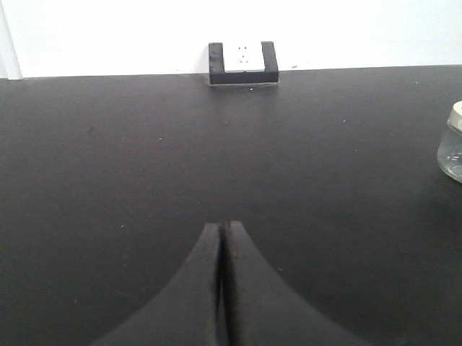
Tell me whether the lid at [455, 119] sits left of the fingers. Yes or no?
no
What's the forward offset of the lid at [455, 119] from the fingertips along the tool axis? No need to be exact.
28 cm
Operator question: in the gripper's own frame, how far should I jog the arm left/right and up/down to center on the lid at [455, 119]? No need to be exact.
right 26 cm / down 3 cm
